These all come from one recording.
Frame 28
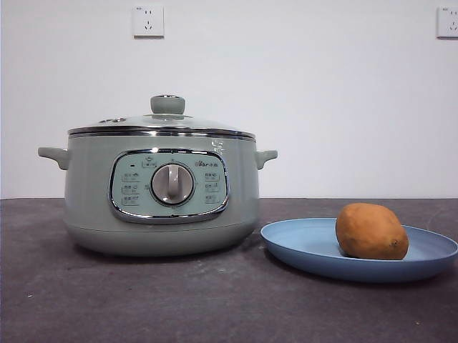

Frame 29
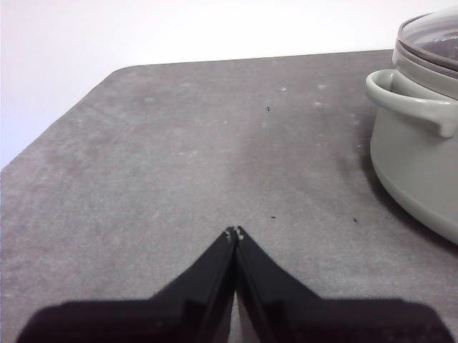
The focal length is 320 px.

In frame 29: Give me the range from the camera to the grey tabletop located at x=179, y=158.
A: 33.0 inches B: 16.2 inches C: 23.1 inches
B: 16.2 inches
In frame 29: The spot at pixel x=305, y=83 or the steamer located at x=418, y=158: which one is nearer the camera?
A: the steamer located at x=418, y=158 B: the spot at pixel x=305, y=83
A: the steamer located at x=418, y=158
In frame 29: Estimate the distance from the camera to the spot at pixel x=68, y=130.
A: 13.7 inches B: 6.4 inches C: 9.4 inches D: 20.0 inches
D: 20.0 inches
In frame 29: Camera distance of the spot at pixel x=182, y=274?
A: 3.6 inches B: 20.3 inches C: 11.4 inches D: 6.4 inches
A: 3.6 inches
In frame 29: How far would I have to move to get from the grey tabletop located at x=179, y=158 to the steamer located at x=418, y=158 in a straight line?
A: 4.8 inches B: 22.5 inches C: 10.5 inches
C: 10.5 inches
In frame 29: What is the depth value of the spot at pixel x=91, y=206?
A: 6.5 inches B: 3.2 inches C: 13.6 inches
C: 13.6 inches
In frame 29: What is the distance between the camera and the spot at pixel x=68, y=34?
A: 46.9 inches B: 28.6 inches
B: 28.6 inches
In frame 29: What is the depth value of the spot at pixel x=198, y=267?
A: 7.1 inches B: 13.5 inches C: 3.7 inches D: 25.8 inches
C: 3.7 inches
